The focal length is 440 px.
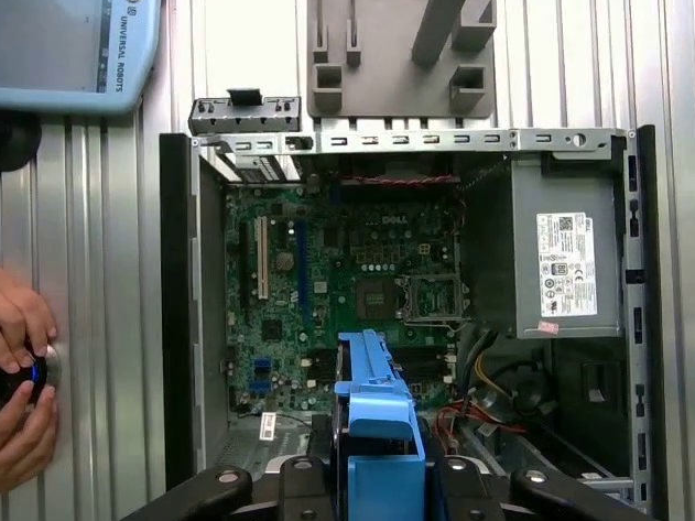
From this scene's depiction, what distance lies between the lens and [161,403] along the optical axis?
47.8cm

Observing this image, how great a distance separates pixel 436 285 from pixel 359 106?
0.214m

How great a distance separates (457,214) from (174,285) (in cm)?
29.5

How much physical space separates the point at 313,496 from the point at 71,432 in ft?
1.646

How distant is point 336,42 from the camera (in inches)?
18.96

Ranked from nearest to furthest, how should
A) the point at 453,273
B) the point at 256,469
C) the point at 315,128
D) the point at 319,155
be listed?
1. the point at 319,155
2. the point at 256,469
3. the point at 453,273
4. the point at 315,128

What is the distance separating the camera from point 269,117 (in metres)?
0.350

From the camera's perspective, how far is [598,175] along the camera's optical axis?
1.075 ft

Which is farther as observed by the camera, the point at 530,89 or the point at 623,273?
the point at 530,89

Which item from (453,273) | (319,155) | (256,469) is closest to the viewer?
(319,155)

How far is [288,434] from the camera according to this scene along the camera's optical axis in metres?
0.442

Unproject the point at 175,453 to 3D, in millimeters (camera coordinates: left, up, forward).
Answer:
(121, -136, 303)

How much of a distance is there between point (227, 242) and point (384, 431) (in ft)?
1.237

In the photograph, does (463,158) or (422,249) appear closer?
(463,158)

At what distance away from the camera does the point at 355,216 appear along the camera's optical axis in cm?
46.8

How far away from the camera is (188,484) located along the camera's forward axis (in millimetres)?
99

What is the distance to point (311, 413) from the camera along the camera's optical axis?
461mm

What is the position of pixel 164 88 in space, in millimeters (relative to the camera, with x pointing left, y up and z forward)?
(205, 193, 488)

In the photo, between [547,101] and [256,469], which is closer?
[256,469]

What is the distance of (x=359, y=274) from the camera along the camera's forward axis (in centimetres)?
46.6

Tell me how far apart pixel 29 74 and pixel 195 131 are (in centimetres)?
25.1

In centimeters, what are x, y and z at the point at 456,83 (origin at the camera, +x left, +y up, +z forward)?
(-11.7, 19.1, 47.0)

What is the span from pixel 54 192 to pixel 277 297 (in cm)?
27.8
